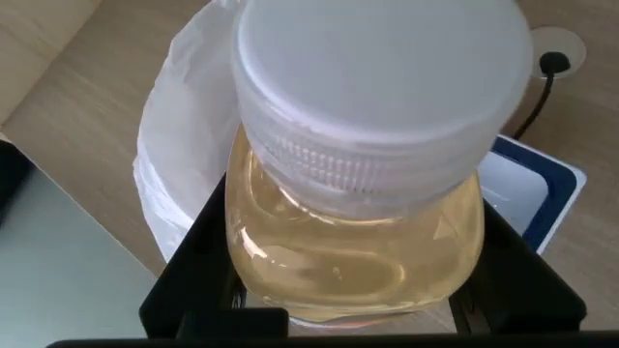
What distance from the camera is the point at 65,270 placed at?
3.949 feet

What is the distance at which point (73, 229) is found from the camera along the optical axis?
4.123 feet

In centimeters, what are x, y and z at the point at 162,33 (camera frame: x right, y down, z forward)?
(-20.9, -19.8, 45.2)

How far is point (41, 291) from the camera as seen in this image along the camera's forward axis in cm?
119.7

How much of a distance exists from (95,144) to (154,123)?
17.7cm

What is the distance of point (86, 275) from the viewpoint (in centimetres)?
117.5

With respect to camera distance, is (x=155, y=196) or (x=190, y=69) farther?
(x=190, y=69)

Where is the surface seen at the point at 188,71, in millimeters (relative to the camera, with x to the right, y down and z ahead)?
(-126, -106, 332)

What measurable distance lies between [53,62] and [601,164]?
68.4 cm

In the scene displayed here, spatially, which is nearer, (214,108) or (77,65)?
(214,108)

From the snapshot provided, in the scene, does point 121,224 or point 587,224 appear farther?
point 121,224

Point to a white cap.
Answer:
(381, 87)

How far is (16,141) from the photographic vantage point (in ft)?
1.45

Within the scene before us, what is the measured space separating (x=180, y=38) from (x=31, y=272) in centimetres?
142.2

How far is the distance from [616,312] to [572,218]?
0.07 meters

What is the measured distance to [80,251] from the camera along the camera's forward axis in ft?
3.99

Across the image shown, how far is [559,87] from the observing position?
294 millimetres

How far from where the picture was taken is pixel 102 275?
1.16m
